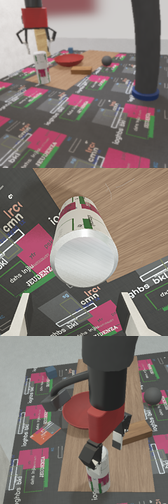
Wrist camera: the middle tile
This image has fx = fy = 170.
the spot at <125, 264> vs the can at <82, 245> nearer camera = The can at <82, 245>.
the spot at <11, 287> distance to camera = 12.0in.
the spot at <29, 191>-the spot at <145, 312> closer to camera = The spot at <29, 191>.
